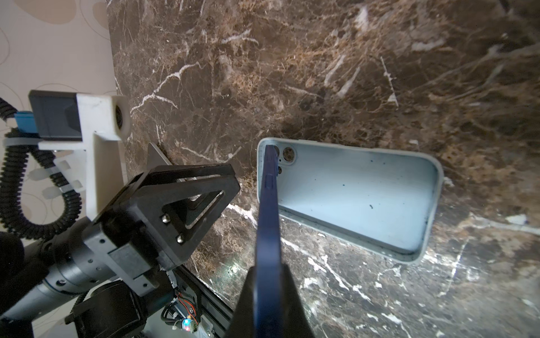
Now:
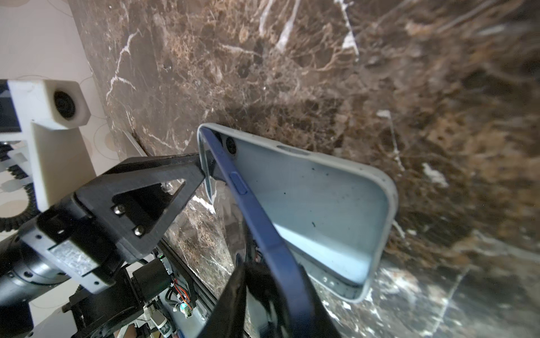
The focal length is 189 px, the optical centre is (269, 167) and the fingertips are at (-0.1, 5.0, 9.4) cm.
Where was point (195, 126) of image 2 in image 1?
[244, 142]
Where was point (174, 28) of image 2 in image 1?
[241, 68]
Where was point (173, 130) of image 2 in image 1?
[216, 144]
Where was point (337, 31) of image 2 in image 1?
[384, 91]
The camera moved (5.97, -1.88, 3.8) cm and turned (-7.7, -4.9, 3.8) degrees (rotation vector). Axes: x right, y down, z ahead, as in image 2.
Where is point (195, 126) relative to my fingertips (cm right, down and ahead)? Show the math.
Same point in image 1: (244, 142)
Lens distortion: small
Corrected for the turn = (244, 142) rotated by (7.7, 4.9, -3.8) degrees = (257, 117)
Shift in x = 257 - 195 = 62 px
Pixels from centre = 257 - 269 = -12 px
Depth = (focal length * move right - pixels from centre * move ahead) / shift = (189 * 5.97 - (-12) * 3.8) / 62 = (1128.33 - (-45.6)) / 62 = 1173.93 / 62 = 18.9 cm
Right of the camera ~ -7.5 cm
Down from the camera ~ -3.9 cm
Offset = (right, down, depth) - fingertips = (-7.5, -3.9, 18.9) - (-0.1, 5.0, 9.4) = (-7.4, -8.9, 9.5) cm
Between the fingers? no
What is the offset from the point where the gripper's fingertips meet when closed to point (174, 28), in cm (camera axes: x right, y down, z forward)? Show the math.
Same point in image 1: (241, 68)
Lens distortion: small
Corrected for the turn = (241, 68) rotated by (7.7, 4.9, -3.8) degrees = (248, 36)
Shift in x = 248 - 174 = 74 px
Pixels from centre = 248 - 269 = -21 px
Depth = (focal length * move right - pixels from centre * move ahead) / shift = (189 * 5.97 - (-21) * 3.8) / 74 = (1128.33 - (-79.8)) / 74 = 1208.13 / 74 = 16.3 cm
Right of the camera ~ -8.2 cm
Down from the camera ~ -11.3 cm
Offset = (right, down, depth) - fingertips = (-8.2, -11.3, 16.3) - (-0.1, 5.0, 9.4) = (-8.1, -16.3, 6.9) cm
Between the fingers? no
